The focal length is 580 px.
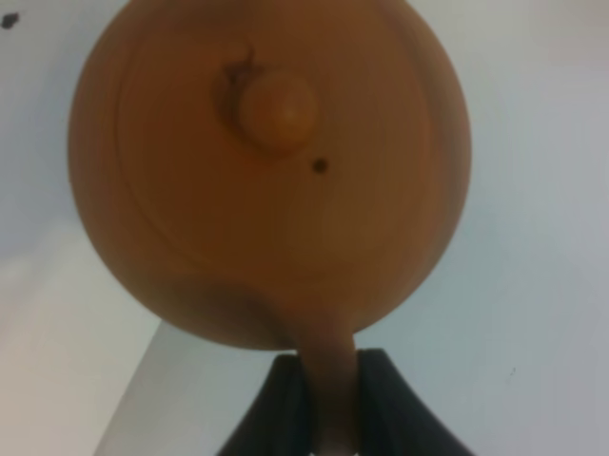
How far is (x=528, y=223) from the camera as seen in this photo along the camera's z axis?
1.300 ft

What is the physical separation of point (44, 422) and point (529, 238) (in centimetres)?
32.8

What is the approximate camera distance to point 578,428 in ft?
1.516

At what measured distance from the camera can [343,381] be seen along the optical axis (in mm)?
106

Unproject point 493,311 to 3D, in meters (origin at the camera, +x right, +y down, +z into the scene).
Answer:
(0.135, 0.059, 0.421)

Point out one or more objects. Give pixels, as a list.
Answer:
- brown teapot (269, 171)

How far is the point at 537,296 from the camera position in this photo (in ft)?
1.380

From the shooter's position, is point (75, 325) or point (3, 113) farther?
point (75, 325)

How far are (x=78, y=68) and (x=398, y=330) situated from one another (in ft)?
0.901

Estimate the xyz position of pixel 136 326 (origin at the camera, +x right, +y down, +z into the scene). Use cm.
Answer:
(-11.0, 6.3, 37.6)

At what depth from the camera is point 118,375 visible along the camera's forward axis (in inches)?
15.19

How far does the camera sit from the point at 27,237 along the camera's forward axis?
0.261m

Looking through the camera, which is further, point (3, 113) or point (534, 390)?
point (534, 390)

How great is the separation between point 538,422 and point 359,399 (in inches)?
16.19

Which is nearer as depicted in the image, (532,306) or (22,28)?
(22,28)

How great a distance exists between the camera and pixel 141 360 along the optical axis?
403 mm

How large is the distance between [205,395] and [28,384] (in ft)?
0.479

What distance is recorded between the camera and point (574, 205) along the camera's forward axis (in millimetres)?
395
